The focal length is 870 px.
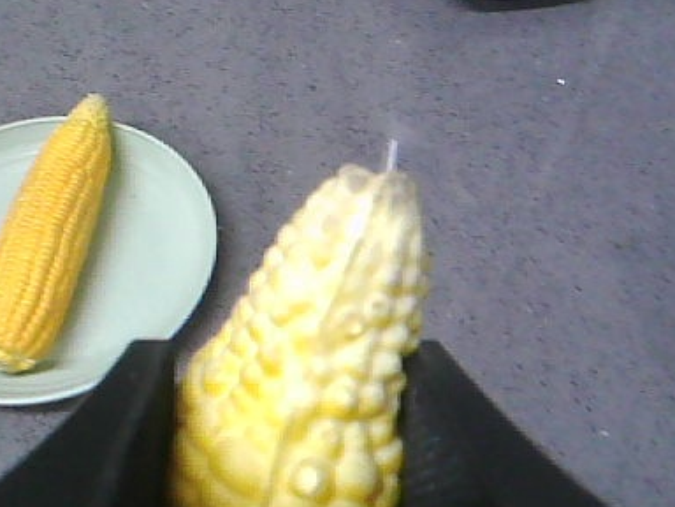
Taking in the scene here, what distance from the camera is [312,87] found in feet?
2.043

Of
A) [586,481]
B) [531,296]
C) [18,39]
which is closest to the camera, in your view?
[586,481]

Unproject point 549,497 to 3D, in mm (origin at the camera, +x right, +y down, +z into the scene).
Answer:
(19, 22, 83)

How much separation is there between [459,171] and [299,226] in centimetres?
48.0

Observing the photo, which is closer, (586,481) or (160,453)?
(160,453)

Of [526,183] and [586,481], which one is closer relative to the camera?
[586,481]

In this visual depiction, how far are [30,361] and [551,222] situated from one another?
0.330m

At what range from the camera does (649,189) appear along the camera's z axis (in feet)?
1.947

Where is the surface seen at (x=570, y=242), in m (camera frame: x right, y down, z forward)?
(0.147, -0.008, 0.563)

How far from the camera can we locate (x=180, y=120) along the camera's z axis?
0.598 metres

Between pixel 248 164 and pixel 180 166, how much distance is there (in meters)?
0.054

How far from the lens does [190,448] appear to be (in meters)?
0.108

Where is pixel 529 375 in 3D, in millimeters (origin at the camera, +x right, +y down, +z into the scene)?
(108, 69, 507)

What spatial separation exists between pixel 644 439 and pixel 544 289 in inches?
3.95

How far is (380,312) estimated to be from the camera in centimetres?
11.3

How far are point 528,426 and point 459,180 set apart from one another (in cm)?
17.2

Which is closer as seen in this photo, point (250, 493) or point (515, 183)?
point (250, 493)

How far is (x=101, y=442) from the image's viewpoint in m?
0.089

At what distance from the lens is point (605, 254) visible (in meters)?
0.559

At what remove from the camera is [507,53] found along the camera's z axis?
25.93 inches

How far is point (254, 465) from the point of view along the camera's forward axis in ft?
0.342

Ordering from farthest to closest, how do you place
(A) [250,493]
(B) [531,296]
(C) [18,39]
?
(C) [18,39] > (B) [531,296] > (A) [250,493]

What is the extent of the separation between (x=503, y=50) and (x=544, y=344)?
251 millimetres
